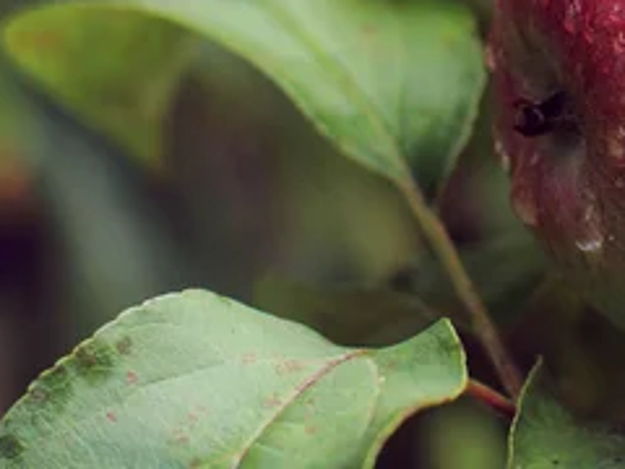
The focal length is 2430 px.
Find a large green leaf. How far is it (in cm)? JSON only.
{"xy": [292, 37], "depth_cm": 33.8}
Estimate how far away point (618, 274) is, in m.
0.291
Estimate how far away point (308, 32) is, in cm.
34.0
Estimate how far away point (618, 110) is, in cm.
28.3
